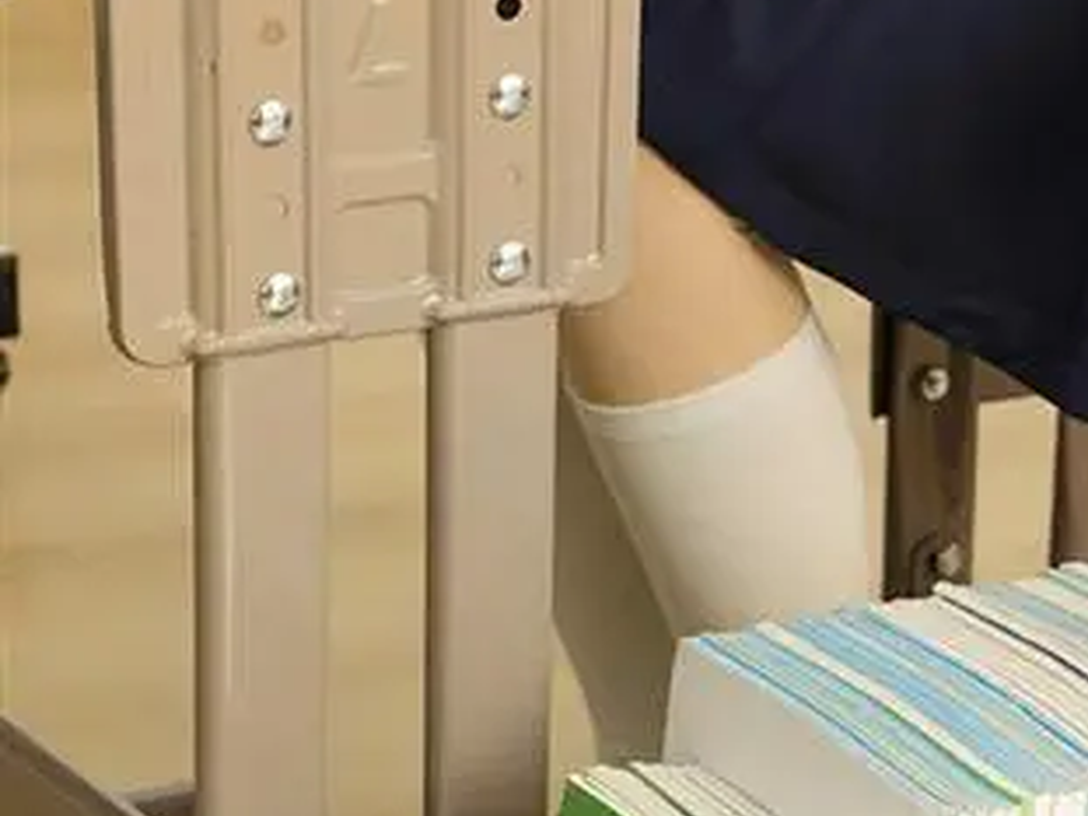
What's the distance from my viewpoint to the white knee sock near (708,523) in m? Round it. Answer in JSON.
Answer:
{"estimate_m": 2.6}
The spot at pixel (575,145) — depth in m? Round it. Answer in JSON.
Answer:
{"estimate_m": 2.4}
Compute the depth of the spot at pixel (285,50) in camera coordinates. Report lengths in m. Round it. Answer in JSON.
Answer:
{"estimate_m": 2.3}
